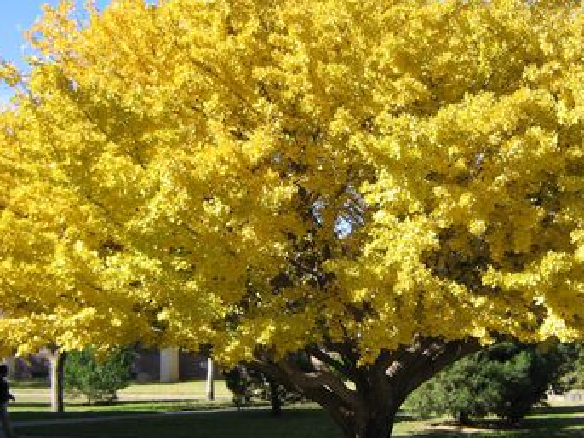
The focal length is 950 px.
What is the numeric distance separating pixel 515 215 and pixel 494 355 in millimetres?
13338

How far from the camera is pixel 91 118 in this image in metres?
11.5

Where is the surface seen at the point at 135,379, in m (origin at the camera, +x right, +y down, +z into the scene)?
(-8.91, 9.10, 53.93)

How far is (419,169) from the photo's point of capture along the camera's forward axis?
35.0 ft

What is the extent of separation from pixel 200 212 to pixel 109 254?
5.16 ft

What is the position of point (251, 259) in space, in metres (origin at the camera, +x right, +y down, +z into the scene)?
(-0.48, 0.48, 11.13)

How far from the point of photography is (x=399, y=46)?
11640mm

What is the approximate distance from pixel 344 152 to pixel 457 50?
192 cm

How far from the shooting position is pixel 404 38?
1182 centimetres

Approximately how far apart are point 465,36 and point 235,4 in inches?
126

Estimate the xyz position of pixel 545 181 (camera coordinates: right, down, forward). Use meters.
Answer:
(3.12, -0.46, 11.64)

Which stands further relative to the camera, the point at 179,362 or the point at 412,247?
the point at 179,362

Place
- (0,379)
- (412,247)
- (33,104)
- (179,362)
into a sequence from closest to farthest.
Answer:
(412,247) < (33,104) < (0,379) < (179,362)

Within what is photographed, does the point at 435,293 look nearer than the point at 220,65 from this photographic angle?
Yes

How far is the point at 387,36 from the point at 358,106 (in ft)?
3.05

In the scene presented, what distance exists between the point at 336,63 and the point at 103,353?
15.1 ft

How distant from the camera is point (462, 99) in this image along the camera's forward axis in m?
12.2

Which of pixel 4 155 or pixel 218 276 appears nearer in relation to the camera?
pixel 218 276

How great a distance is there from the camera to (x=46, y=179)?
11.7 m

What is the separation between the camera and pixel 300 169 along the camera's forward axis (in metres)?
13.1

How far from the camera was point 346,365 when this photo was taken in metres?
15.3

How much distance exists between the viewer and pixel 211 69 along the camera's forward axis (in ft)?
41.8

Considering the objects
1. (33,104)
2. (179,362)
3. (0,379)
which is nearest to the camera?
(33,104)
